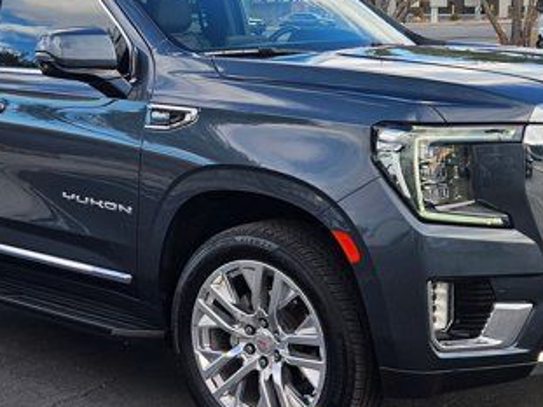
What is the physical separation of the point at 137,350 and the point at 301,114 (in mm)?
2044

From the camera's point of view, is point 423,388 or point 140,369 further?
point 140,369

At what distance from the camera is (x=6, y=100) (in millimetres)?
4558

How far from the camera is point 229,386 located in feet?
13.0

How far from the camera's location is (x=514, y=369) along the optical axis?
138 inches

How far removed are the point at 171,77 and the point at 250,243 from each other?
749 millimetres

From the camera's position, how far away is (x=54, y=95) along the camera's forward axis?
14.3 ft

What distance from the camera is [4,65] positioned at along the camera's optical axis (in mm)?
4653

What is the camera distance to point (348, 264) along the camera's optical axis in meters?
3.59

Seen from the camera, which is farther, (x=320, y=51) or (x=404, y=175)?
(x=320, y=51)

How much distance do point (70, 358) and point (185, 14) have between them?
1790 millimetres

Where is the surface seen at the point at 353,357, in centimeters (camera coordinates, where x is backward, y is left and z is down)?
(-356, -27, 52)

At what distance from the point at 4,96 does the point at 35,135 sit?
30 cm

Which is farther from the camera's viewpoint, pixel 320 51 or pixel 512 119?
pixel 320 51

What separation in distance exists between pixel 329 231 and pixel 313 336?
0.38m

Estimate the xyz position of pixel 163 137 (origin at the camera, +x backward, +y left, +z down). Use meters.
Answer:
(-3.98, 0.41, -0.25)

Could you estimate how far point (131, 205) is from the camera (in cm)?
410

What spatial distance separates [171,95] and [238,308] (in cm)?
85

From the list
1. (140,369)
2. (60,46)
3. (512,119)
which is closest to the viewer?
(512,119)

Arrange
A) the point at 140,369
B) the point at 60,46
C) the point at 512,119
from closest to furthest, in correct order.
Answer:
the point at 512,119 < the point at 60,46 < the point at 140,369

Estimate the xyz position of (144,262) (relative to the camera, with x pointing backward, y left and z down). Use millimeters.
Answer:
(-4117, 503, 234)

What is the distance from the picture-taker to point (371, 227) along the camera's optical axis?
343 cm

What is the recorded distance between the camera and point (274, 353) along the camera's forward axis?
12.5ft
